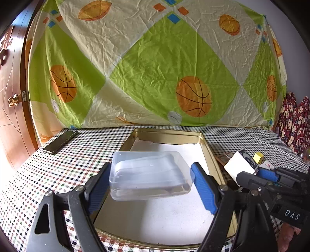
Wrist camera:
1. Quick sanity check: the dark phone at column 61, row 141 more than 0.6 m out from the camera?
no
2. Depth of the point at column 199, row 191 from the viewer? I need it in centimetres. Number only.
8.7
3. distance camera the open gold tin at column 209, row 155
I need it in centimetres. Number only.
23.4
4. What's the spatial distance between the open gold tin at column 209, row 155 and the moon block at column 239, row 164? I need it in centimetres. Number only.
12.1
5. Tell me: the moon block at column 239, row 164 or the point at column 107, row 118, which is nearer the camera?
moon block at column 239, row 164
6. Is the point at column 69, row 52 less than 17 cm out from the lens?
no
